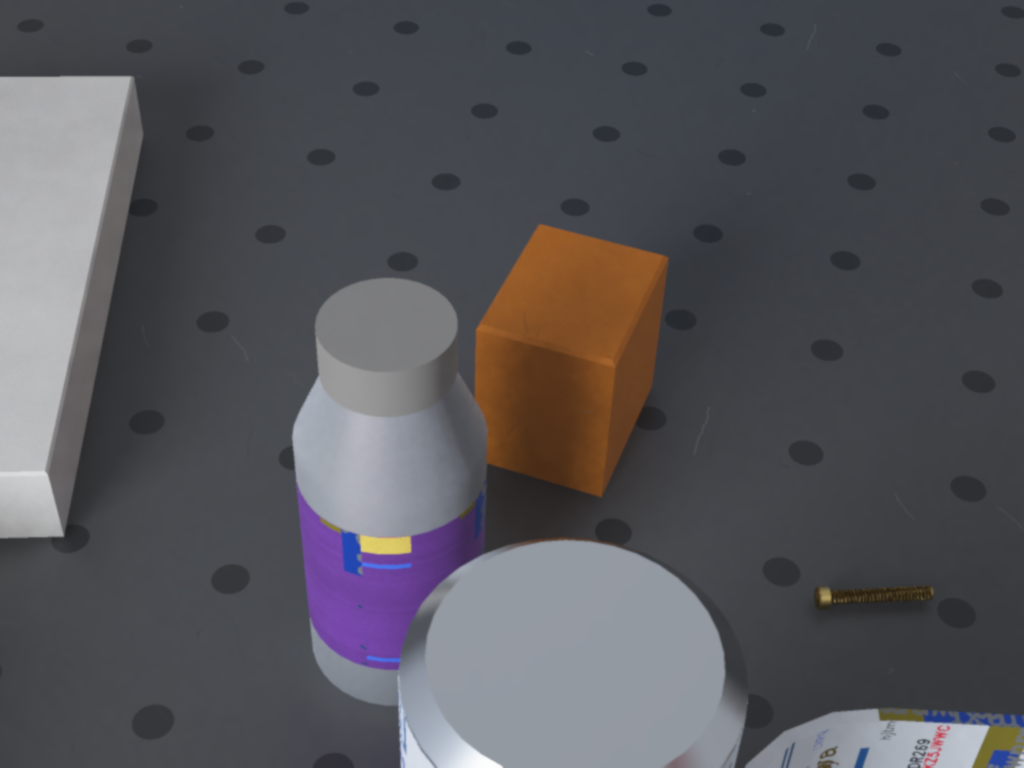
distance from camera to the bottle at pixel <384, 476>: 32.8cm.
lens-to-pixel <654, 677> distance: 22.7cm.
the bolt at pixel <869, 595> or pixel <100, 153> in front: The bolt at pixel <869, 595>.
